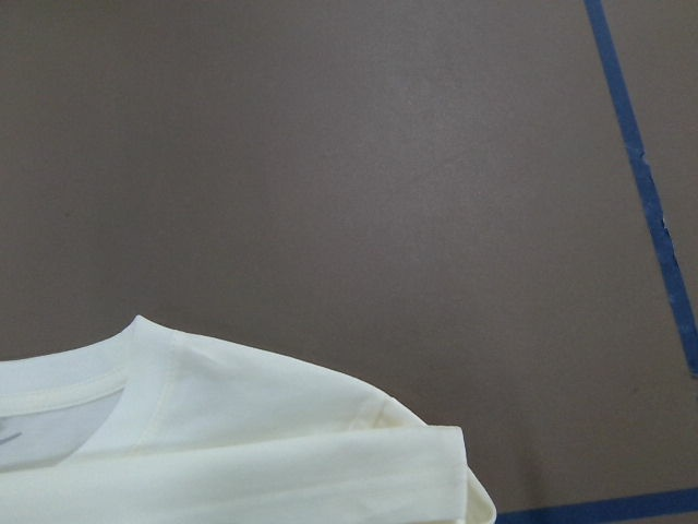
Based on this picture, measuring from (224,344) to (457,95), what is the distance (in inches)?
7.69

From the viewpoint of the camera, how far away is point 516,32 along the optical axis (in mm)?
308

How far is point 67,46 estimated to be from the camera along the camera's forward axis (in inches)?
12.63

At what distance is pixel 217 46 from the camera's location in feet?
1.036

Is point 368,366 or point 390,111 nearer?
point 368,366

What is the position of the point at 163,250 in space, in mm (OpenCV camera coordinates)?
(-105, -6, 282)

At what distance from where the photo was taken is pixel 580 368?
25.5 centimetres

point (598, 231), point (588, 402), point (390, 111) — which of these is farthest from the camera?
point (390, 111)

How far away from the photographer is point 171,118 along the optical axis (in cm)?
30.4

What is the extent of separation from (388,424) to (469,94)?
193 millimetres

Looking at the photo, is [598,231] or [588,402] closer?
[588,402]

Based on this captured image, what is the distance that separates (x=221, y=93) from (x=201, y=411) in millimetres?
185

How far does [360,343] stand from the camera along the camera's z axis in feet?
0.867

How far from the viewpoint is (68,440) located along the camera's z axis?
0.258 meters

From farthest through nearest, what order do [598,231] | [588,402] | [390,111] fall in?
1. [390,111]
2. [598,231]
3. [588,402]

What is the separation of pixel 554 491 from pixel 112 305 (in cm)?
24.6

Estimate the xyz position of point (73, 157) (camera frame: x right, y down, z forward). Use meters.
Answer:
(-0.165, -0.061, 0.300)

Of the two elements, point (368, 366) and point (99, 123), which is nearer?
point (368, 366)

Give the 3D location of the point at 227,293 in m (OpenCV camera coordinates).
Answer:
(-0.067, 0.018, 0.274)

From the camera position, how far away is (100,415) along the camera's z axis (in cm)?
26.0

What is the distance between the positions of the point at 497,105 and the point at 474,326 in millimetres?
132

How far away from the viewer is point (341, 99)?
30.2cm

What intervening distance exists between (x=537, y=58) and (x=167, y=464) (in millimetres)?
306
